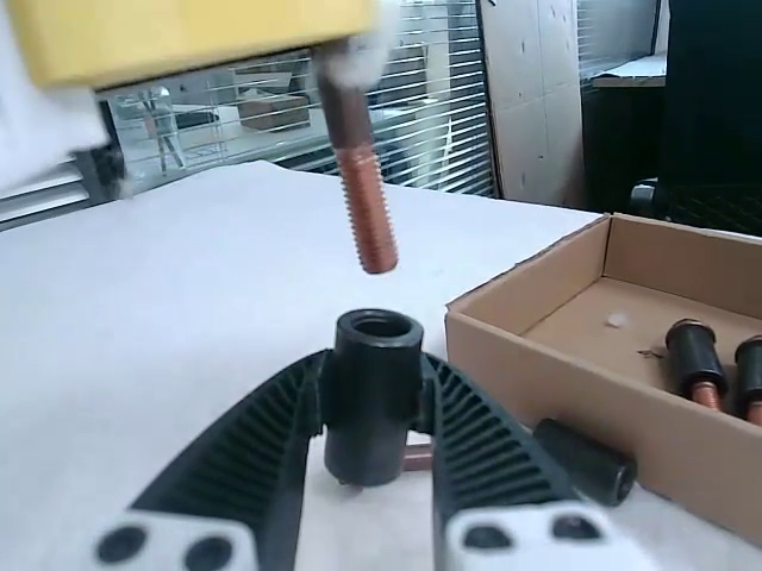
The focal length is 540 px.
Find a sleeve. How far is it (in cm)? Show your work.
Position in the image: (370, 418)
Opposite edges: (366, 485), (378, 309)
Size in pixels = sqrt((378 - 366)**2 + (485 - 309)**2) = 176 px
Actual size ~ 4.1 cm
Depth = focal length * actual size / size in pixels = 540 * 4.1 / 176 = 12.6 cm
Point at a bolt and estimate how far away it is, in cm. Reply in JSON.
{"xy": [356, 168], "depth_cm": 12.7}
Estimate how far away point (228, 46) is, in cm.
8.6
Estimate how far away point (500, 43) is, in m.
1.489
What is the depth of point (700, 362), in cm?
23.9
